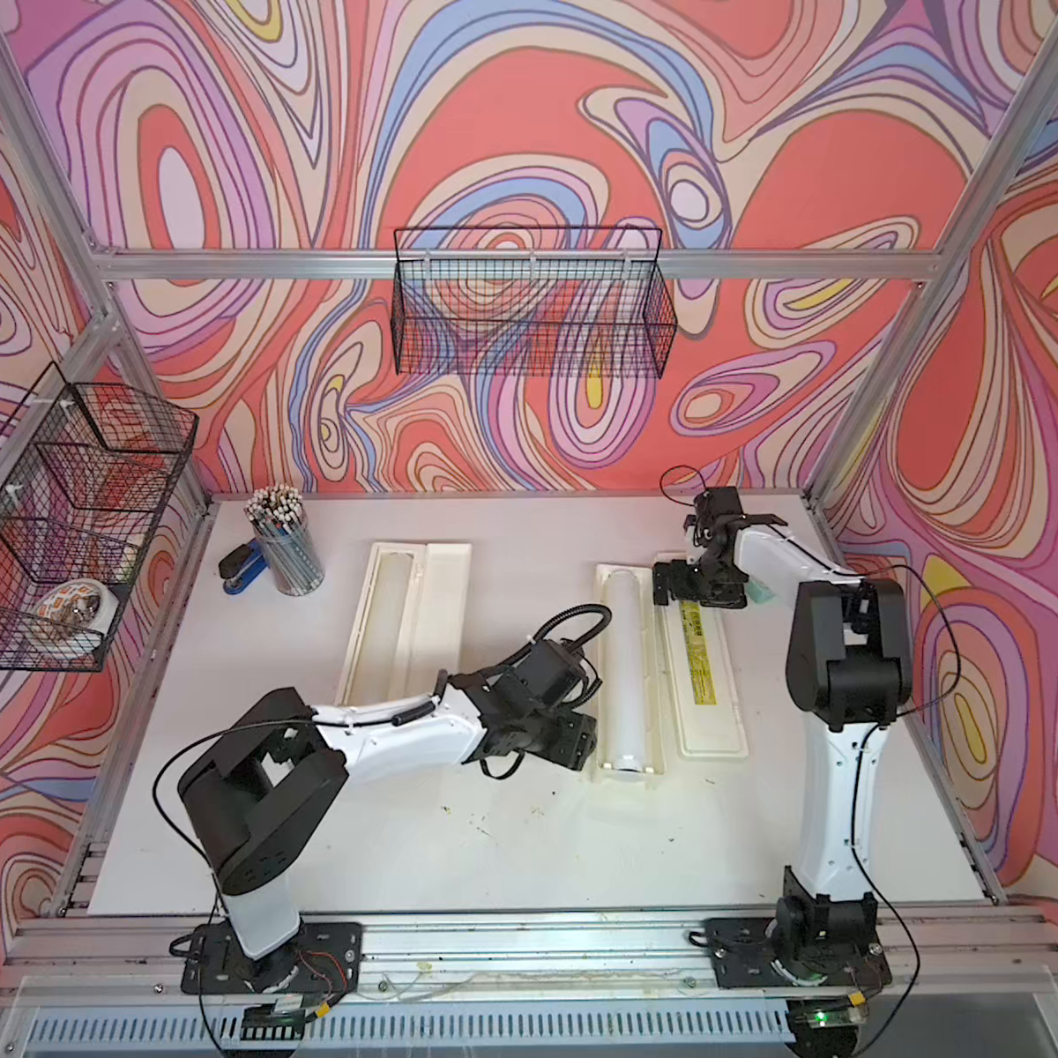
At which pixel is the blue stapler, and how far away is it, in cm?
(240, 568), 107.1 cm
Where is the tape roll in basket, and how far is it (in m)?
(86, 601), 0.744 m
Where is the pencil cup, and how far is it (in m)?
(276, 512), 0.950 m
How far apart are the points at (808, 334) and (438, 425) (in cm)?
62.1
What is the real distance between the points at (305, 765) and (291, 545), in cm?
54.6
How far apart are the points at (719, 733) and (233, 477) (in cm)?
95.8
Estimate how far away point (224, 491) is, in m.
1.252
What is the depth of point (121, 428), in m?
0.990
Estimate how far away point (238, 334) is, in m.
1.012
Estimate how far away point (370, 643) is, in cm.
95.0
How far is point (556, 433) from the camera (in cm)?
117.1
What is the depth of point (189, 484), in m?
1.206
